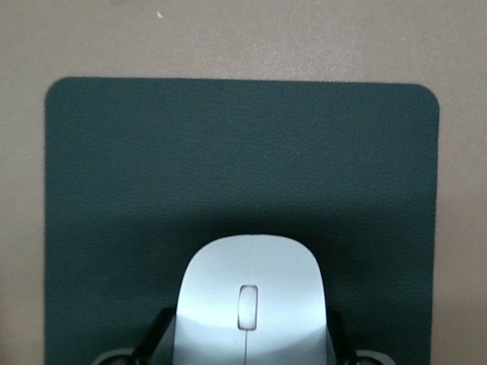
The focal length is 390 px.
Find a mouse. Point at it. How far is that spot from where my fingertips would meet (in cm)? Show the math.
Where the fingertips would meet: at (249, 329), depth ≈ 16.4 cm
Mouse: at (249, 356), depth ≈ 13.5 cm
Ahead = object depth - fingertip depth = 13.5 - 16.4 = -2.9 cm
Right of the fingertips ≈ 0.2 cm
Down from the fingertips ≈ -0.2 cm
Distance = √(ahead² + right² + down²) = √((-2.9)² + 0.2² + (-0.2)²) = 2.9 cm
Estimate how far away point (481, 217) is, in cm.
16.4
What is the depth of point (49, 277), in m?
0.160
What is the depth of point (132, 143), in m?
0.160
